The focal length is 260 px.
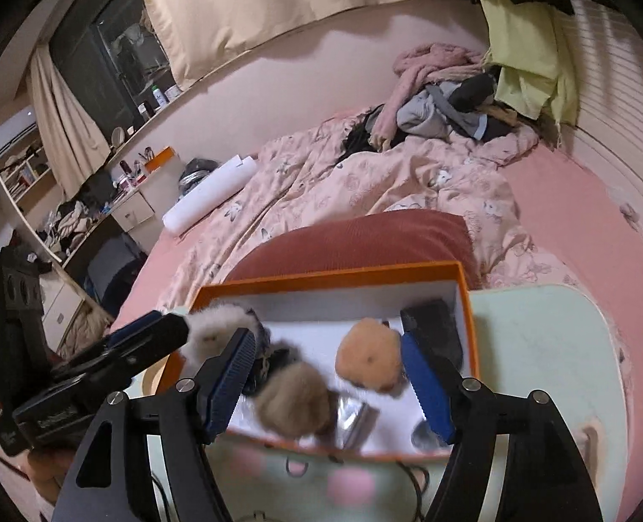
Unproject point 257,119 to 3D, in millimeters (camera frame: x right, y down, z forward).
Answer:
(-335, -741, 1188)

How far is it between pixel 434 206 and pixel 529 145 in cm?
55.4

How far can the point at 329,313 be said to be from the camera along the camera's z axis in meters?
0.23

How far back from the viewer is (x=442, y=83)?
26.81 inches

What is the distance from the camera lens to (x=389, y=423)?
164mm

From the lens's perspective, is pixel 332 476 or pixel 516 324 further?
pixel 516 324

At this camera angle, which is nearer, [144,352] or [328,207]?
[144,352]

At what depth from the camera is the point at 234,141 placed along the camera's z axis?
1289 millimetres

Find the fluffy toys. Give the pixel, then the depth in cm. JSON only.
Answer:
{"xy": [368, 355], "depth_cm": 17.9}

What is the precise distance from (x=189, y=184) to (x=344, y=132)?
952mm

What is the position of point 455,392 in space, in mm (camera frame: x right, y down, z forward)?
(43, 42, 68)

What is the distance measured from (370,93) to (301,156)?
0.50 metres

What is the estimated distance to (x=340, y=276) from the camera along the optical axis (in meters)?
0.20

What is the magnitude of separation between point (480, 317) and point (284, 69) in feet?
4.24

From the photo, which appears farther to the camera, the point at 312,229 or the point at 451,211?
the point at 451,211

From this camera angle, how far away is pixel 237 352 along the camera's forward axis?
3.76 inches

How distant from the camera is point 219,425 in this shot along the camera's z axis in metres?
0.07

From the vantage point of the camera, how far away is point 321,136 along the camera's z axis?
1.03 meters
